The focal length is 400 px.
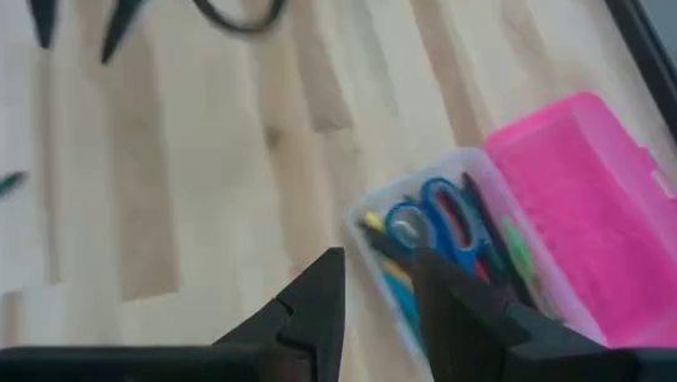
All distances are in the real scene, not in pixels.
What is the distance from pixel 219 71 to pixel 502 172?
11.11 inches

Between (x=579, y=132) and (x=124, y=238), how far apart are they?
423 millimetres

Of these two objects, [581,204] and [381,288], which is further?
[581,204]

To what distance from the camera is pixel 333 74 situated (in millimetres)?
394

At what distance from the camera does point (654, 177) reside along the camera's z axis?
1.163ft

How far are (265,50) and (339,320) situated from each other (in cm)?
35.8

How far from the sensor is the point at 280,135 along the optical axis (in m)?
0.370

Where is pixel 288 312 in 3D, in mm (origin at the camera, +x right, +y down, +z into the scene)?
(-8, 21, 69)

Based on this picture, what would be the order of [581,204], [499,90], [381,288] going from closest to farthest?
[381,288] < [581,204] < [499,90]

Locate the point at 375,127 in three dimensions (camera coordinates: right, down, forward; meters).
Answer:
(0.035, -0.059, 0.380)

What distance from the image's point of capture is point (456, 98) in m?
0.397

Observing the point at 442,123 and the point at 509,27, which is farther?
the point at 509,27

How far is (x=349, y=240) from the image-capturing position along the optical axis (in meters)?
0.345

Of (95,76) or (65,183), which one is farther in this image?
(95,76)

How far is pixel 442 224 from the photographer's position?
330 millimetres

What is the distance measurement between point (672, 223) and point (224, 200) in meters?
0.394

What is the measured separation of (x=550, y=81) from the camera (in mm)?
412

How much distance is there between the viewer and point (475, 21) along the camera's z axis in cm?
42.8

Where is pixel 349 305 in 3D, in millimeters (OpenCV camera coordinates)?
(9, 93, 329)

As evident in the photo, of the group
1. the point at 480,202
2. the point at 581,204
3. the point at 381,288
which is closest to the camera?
the point at 381,288

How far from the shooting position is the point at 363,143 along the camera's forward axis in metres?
0.374

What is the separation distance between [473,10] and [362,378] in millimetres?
383

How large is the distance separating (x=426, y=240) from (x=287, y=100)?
18.2cm
